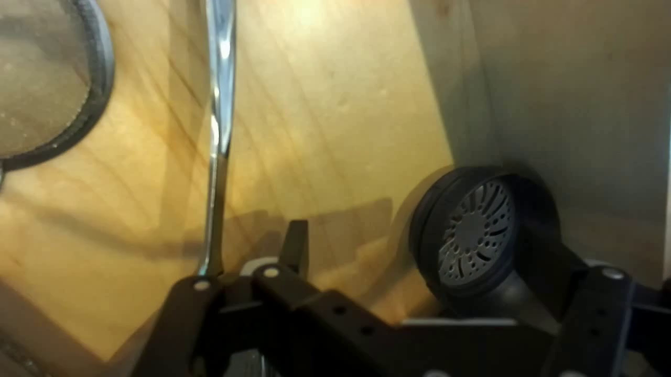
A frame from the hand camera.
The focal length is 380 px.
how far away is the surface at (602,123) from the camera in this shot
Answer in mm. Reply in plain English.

The surface at (602,123) has a depth from the camera of 162 millimetres.

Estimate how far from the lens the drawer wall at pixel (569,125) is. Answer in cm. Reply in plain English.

The drawer wall at pixel (569,125) is at a depth of 18 centimetres.

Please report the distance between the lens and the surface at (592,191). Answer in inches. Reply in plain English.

From the viewpoint of this photo, the surface at (592,191) is 7 inches away.

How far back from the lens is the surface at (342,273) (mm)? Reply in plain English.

The range from the camera to the surface at (342,273) is 207 millimetres.

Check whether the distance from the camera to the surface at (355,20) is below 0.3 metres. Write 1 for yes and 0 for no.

1

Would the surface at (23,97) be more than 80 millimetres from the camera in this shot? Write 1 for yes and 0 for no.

1

